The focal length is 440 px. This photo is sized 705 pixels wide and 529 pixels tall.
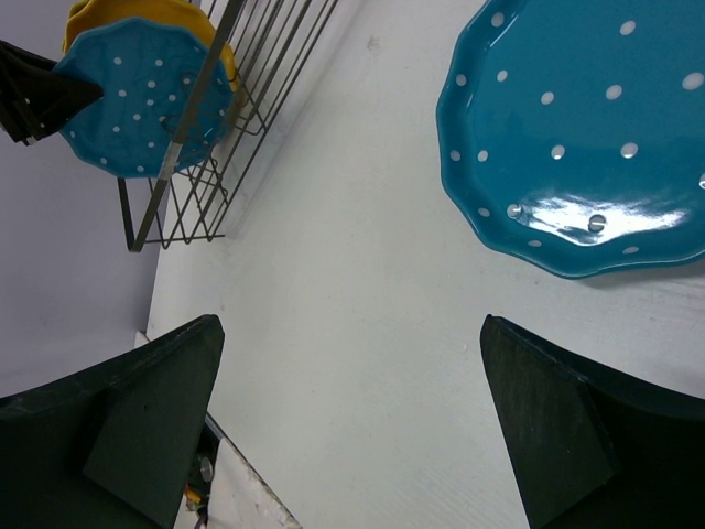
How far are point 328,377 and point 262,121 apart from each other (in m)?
0.298

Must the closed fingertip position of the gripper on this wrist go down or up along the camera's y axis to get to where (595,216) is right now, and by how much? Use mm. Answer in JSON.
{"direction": "up", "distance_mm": 45}

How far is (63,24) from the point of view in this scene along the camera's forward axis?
0.644 metres

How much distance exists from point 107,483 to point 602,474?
0.297 ft

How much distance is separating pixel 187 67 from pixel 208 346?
437mm

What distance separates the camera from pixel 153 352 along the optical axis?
105 millimetres

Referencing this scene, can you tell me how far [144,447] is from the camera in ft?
0.313

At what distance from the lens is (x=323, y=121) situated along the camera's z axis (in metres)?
0.424

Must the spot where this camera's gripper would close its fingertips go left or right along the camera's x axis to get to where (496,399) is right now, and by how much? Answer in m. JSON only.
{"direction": "right", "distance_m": 0.045}

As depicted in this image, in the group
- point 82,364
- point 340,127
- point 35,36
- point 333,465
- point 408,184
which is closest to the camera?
point 408,184

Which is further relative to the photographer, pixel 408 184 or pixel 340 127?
pixel 340 127

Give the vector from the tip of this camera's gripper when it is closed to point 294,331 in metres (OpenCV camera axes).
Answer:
(-0.053, 0.046, 0.278)

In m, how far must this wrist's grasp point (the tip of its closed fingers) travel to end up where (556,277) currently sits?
0.149

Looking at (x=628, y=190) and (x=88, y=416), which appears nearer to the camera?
(x=88, y=416)

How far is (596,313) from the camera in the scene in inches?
8.80

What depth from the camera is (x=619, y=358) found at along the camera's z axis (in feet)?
0.701

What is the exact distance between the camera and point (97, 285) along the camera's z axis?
754 millimetres

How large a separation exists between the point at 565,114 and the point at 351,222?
18.9 centimetres

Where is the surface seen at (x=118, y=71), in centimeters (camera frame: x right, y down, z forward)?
(-24.5, -20.4, 45.7)

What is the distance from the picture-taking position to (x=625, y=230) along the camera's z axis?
0.698 feet

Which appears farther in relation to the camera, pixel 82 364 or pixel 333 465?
pixel 82 364

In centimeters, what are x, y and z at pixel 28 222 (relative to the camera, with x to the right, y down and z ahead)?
(-50.1, -6.4, 67.1)

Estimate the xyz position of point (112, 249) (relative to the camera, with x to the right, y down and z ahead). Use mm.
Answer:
(-414, -23, 757)

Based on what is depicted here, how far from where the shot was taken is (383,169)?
1.161 feet

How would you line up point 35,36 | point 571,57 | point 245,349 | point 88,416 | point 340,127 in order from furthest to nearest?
1. point 35,36
2. point 245,349
3. point 340,127
4. point 571,57
5. point 88,416

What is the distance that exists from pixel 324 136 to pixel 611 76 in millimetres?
256

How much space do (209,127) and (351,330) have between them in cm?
32.8
